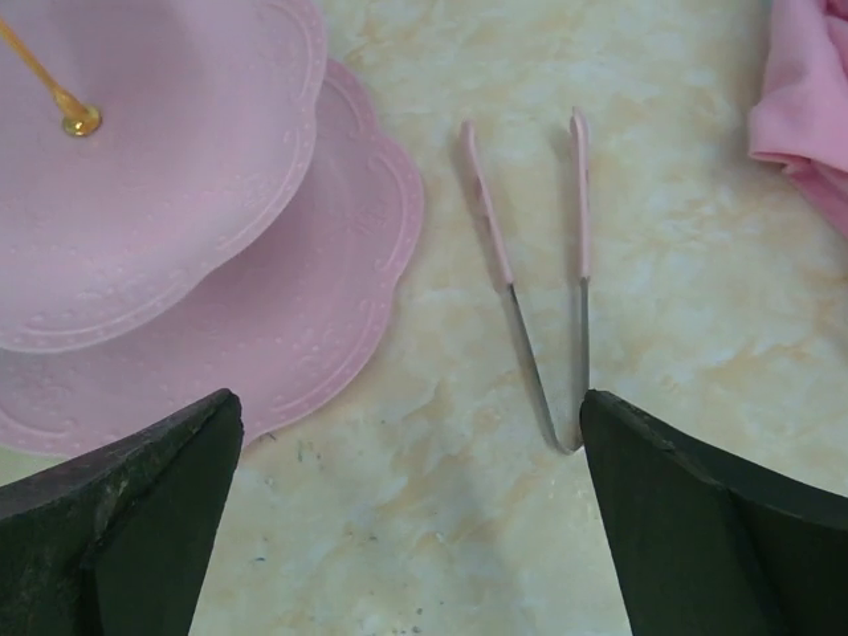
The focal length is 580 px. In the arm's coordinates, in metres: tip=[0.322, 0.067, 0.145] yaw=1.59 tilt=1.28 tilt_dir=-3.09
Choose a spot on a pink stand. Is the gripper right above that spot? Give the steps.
Pink stand: at (66, 239)
Where the gripper would land: (450, 476)
Offset right in the image ≈ -0.127 m
Offset up in the image ≈ 0.065 m
Image right, in the arm's axes = (cos(yaw), sin(yaw)) = (cos(1.59), sin(1.59)) = (-0.019, 1.000)
Image up, in the arm's axes = (-sin(yaw), cos(yaw)) = (-1.000, -0.019)
Move = offset right × image right + offset up × image up = -0.127 × (-0.019, 1.000) + 0.065 × (-1.000, -0.019) = (-0.063, -0.128) m
Goal = tip + move = (0.322, 0.067) + (-0.063, -0.128) = (0.259, -0.061) m
Distance to move = √((-0.063)² + (-0.128)²) = 0.143 m
Lined up (within 0.02 m)? 0.143 ≥ 0.02, so no
